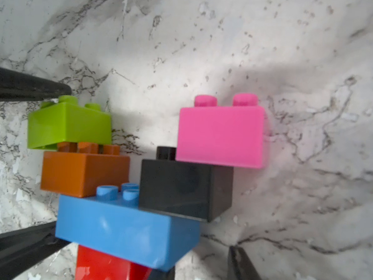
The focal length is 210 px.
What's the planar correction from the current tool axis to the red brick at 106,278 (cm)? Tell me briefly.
Approximately 4.1 centimetres left and 0.5 centimetres down.
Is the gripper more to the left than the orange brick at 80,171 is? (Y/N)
N
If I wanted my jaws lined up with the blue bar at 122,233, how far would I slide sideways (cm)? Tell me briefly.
Best guess: 3.1 centimetres left.
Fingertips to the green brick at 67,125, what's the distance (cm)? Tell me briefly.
It measures 9.0 centimetres.
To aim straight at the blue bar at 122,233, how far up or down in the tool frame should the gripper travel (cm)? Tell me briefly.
Shift 1.9 centimetres up to line up.
